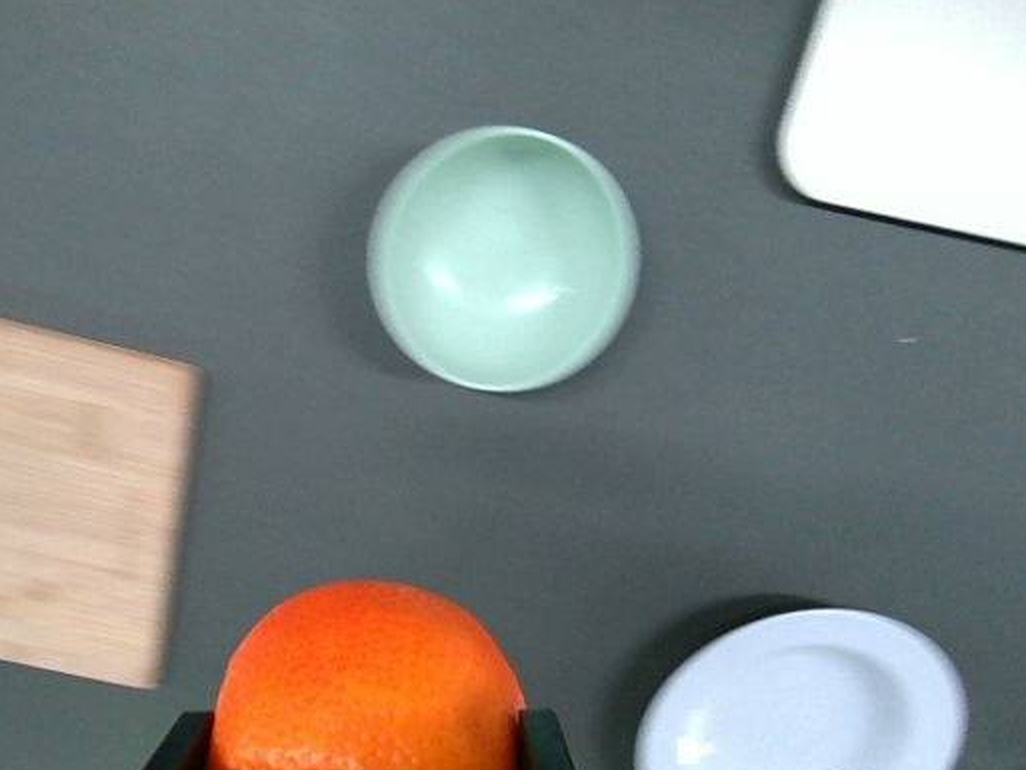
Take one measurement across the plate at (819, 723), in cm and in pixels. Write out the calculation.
Physical span ≈ 22.5 cm
Edges: (644, 720), (963, 740)
Apparent span = √((963 - 644)² + (740 - 720)²) = 320 px
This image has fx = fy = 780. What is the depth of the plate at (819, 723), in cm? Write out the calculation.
Depth = focal length × physical span / apparent span = 780 × 22.5 / 320 = 54.8 cm
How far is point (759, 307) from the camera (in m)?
0.47
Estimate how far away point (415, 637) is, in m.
0.15
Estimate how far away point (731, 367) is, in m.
0.48
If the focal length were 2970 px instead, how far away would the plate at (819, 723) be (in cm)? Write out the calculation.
Depth = focal length × physical span / apparent span = 2970 × 22.5 / 320 = 208.8 cm
